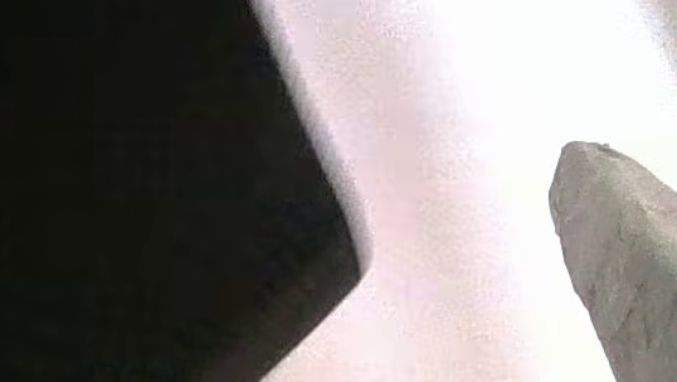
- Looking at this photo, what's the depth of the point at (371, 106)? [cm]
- 63.5 centimeters.
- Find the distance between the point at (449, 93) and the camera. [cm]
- 65.3 centimeters.
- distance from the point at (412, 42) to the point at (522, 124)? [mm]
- 106 millimeters.
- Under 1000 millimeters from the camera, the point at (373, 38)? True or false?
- True.
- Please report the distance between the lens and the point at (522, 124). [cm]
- 65.1 centimeters.
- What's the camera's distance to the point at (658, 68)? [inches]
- 27.7 inches.
